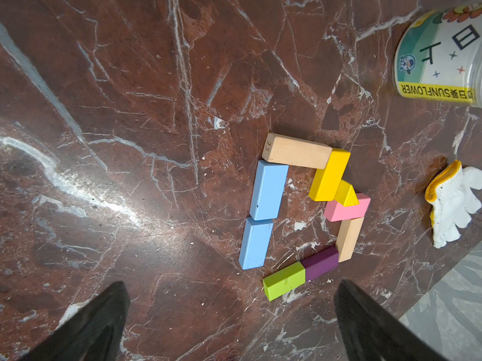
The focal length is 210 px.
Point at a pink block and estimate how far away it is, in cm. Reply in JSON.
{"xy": [338, 212], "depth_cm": 27.1}
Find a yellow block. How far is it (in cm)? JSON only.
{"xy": [327, 177], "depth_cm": 24.2}
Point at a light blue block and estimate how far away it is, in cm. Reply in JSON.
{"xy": [259, 229], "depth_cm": 23.5}
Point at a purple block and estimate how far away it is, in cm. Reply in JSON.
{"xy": [321, 262], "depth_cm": 30.7}
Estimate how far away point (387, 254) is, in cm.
40.1
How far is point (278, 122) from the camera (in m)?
0.209
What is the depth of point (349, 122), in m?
0.240
